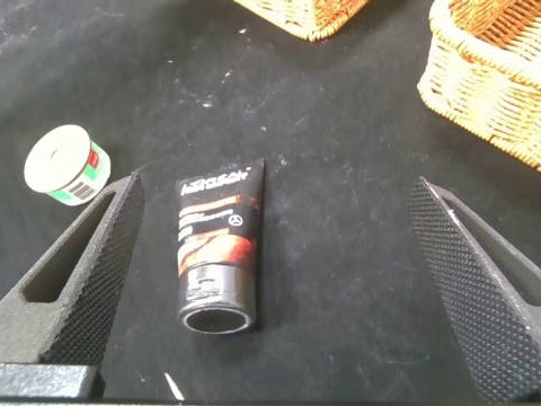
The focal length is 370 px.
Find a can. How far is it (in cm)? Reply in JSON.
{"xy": [67, 169], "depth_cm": 30.8}
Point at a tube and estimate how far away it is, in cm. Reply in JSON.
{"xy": [220, 195], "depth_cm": 27.0}
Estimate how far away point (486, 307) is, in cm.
8.5
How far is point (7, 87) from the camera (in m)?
0.446
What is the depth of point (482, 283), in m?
0.086
